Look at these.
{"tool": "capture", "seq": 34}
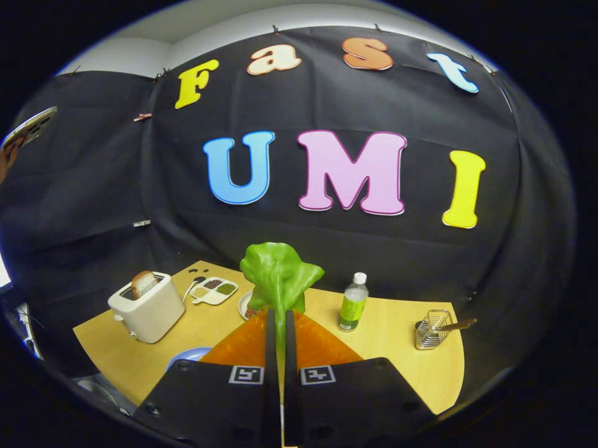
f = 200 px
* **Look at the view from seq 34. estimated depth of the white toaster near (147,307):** 378 mm
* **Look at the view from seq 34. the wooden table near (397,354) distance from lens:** 351 mm
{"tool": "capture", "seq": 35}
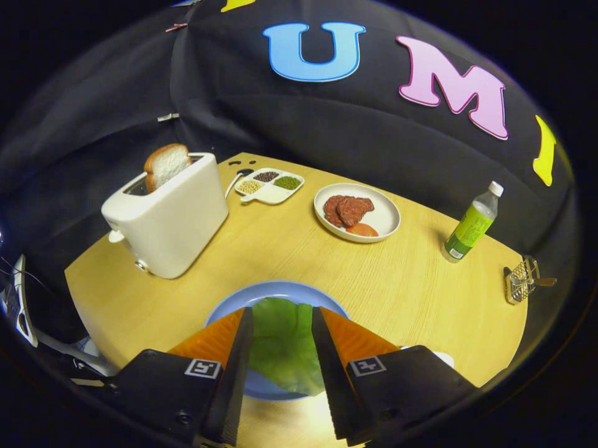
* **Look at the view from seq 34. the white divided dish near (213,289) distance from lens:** 683 mm
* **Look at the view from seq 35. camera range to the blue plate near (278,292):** 280 mm
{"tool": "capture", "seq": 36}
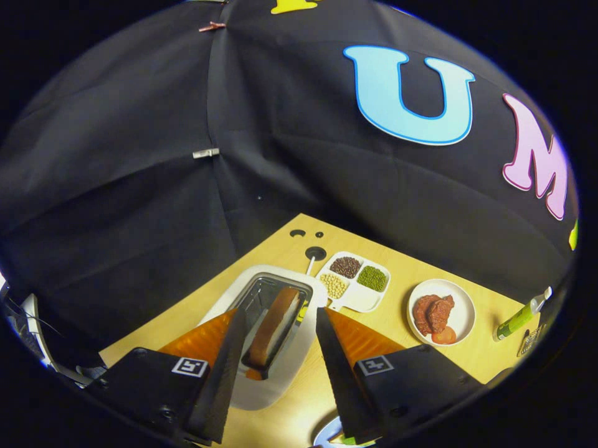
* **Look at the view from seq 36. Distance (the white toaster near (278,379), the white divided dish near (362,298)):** 296 mm
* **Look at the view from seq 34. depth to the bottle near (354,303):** 445 mm
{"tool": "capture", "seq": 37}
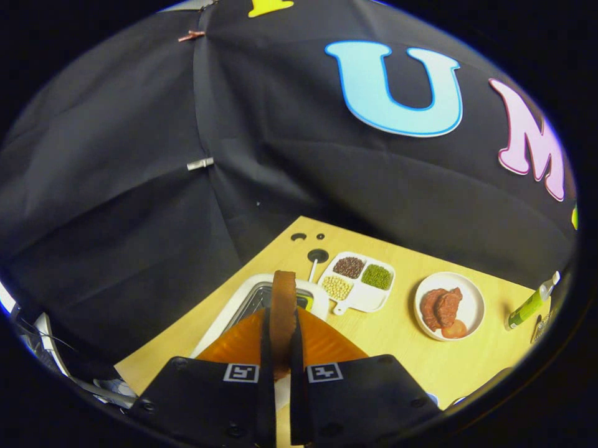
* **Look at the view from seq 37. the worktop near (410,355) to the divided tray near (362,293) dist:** 192 mm
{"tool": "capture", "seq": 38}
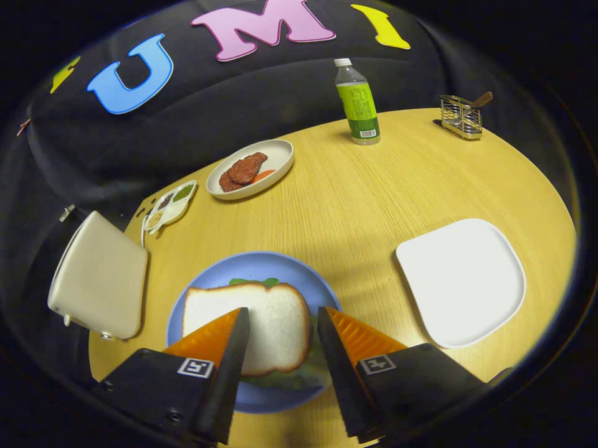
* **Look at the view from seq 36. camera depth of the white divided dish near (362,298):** 389 mm
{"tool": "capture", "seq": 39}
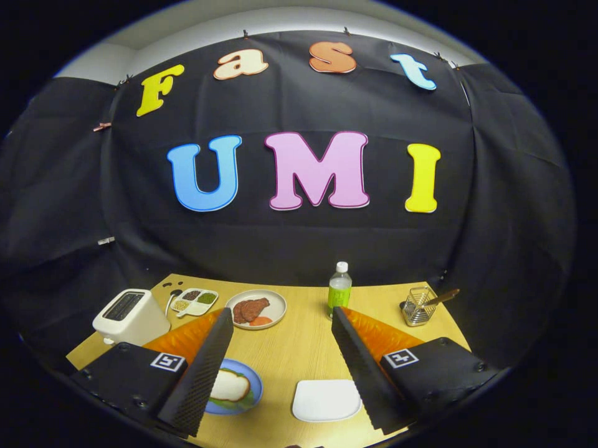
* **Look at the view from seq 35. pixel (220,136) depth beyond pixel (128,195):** 544 mm
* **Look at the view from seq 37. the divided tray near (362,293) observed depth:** 395 mm
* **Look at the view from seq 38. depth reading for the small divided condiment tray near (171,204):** 444 mm
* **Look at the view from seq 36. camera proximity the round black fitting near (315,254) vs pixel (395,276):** pixel (395,276)
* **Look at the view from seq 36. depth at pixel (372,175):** 517 mm
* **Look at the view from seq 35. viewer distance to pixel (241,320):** 118 mm
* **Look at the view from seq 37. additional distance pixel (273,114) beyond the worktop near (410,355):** 291 mm
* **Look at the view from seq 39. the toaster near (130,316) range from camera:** 303 mm
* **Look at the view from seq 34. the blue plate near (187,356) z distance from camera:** 328 mm
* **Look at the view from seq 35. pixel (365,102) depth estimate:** 445 mm
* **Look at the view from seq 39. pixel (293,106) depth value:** 584 mm
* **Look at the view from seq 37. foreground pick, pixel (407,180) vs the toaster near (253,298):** the toaster near (253,298)
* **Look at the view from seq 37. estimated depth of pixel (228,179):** 790 mm
